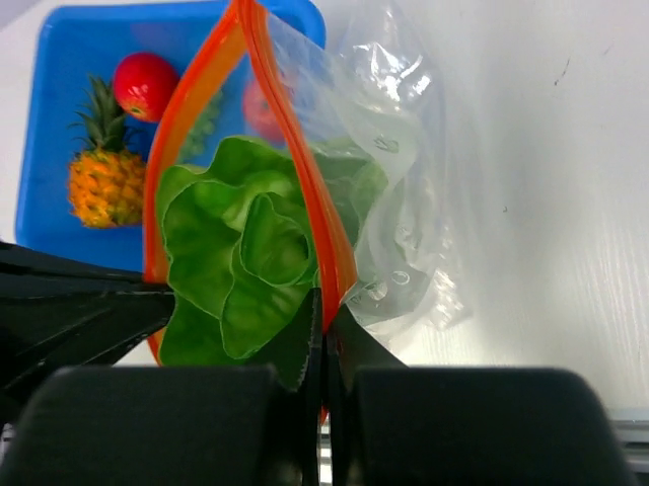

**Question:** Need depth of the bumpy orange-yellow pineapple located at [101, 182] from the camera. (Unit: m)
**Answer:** 0.473 m.

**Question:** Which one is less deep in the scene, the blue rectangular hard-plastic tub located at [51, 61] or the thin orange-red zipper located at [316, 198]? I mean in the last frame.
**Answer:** The thin orange-red zipper.

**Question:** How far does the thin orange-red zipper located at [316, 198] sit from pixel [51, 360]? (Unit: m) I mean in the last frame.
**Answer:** 0.139 m.

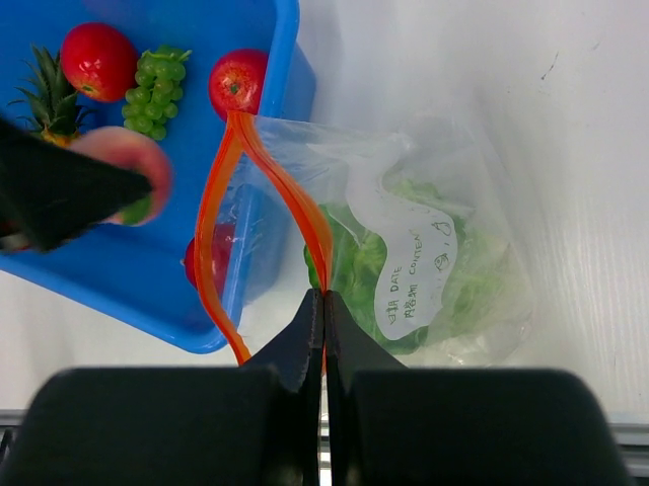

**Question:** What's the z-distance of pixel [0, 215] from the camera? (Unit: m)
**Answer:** 0.225 m.

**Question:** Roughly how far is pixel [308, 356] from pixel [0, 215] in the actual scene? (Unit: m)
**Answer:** 0.234 m.

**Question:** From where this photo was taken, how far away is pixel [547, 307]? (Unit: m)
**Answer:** 0.346 m.

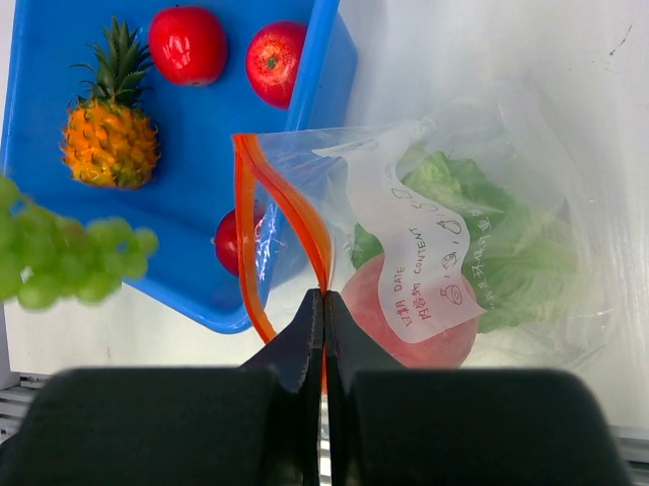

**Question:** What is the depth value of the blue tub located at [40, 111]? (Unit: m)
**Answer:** 0.459 m.

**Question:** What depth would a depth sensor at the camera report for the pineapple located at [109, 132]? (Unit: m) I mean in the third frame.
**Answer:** 0.429 m.

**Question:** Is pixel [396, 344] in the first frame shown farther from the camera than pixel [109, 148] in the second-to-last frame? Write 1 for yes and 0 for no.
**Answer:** 1

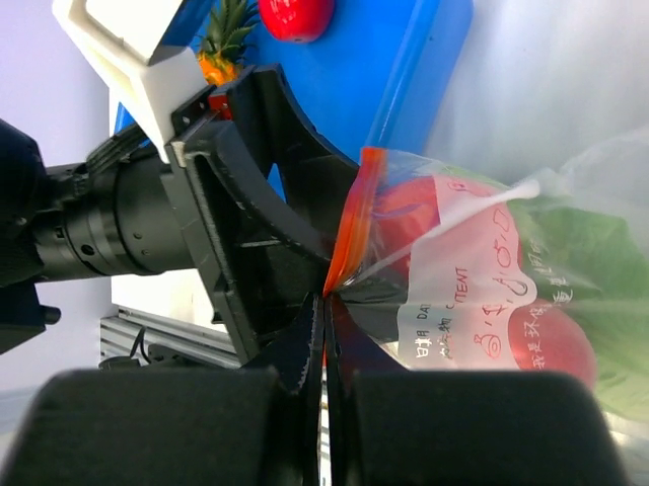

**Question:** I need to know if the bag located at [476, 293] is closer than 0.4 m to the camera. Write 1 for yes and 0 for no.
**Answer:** 1

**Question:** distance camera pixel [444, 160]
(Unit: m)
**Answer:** 0.374 m.

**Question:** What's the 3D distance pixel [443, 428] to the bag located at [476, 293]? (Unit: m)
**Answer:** 0.151 m.

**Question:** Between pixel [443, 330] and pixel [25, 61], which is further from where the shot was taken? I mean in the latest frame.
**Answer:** Pixel [25, 61].

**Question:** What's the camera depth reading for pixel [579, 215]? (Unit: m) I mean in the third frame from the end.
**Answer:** 0.334 m.

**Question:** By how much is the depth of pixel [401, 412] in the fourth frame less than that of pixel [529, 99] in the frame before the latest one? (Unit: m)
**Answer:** 0.295 m.

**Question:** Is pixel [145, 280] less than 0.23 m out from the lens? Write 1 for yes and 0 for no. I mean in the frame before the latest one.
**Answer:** 0

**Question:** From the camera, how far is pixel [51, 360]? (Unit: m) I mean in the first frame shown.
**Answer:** 0.171 m.

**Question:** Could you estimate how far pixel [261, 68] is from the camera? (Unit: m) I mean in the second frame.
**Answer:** 0.360 m.

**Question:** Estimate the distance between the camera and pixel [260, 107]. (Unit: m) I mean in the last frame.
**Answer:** 0.199 m.

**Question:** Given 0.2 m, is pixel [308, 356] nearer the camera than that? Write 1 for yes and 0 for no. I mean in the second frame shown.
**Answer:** 1

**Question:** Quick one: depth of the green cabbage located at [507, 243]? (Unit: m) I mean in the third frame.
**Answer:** 0.331 m.

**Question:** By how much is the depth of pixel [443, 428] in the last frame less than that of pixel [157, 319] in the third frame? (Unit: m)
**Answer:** 0.502 m.

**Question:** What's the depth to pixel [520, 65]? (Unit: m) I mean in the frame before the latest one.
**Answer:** 0.329 m.

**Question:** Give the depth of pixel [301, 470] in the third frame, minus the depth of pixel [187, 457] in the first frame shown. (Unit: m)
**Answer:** 0.037 m.

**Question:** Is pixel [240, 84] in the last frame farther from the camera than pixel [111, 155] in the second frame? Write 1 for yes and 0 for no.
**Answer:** 0

